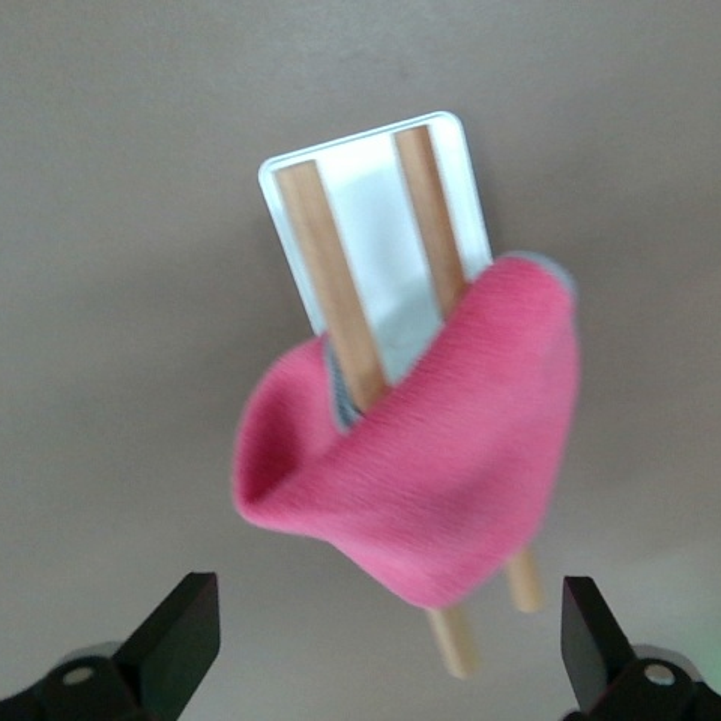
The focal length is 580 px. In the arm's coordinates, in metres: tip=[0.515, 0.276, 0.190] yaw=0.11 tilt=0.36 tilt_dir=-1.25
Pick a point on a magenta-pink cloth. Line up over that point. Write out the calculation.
Magenta-pink cloth: pixel (436, 484)
Spot straight below the gripper: (389, 481)
Offset right in the picture ~ 0.016 m
Offset up in the picture ~ -0.006 m
Picture right, in the arm's axes = (cos(yaw), sin(yaw)) = (cos(0.11), sin(0.11)) = (0.994, 0.110)
Picture up, in the arm's axes = (-sin(yaw), cos(yaw)) = (-0.110, 0.994)
Move = offset right * picture right + offset up * picture up = 0.016 * (0.994, 0.110) + (-0.006) * (-0.110, 0.994) = (0.017, -0.004) m
Target = tip + move = (0.515, 0.276) + (0.017, -0.004) = (0.532, 0.272) m
Length of the move = sqrt(0.017**2 + (-0.004)**2) = 0.017 m
Lined up already (within 0.02 m)? 0.017 < 0.02, so yes
